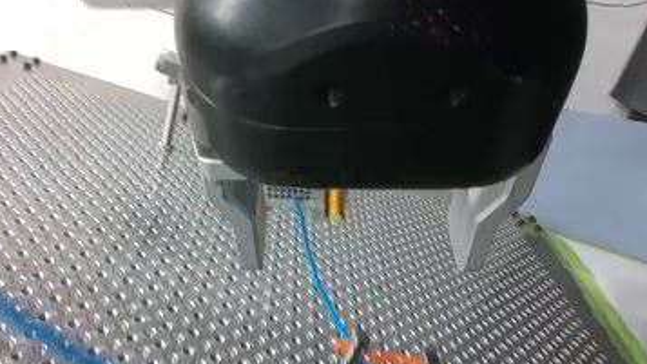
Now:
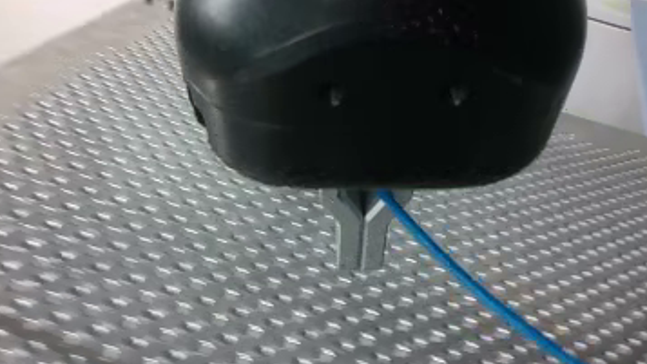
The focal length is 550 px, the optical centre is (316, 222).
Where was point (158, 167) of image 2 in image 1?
[19, 201]
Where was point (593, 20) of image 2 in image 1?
hidden
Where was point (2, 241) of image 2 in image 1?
out of view
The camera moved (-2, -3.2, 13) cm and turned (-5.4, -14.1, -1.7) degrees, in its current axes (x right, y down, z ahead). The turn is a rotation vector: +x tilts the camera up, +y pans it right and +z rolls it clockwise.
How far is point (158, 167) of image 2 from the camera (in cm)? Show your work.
In image 1: (19, 201)
Lens distortion: small
Corrected for the turn = (19, 201) rotated by (5.4, 14.1, 1.7) degrees = (176, 147)
Shift in y = 147 - 167 = -20 px
Pixels from centre = 147 - 222 = -75 px
Depth = (focal length * move down - pixels from centre * move ahead) / shift = (550 * (-3.2) - (-75) * 13) / (-20) = (-1760 - (-975)) / (-20) = -785 / (-20) = 39.2 cm
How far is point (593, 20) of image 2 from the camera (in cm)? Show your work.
In image 1: hidden, so can't triangulate
Estimated depth ≈ 100.4 cm
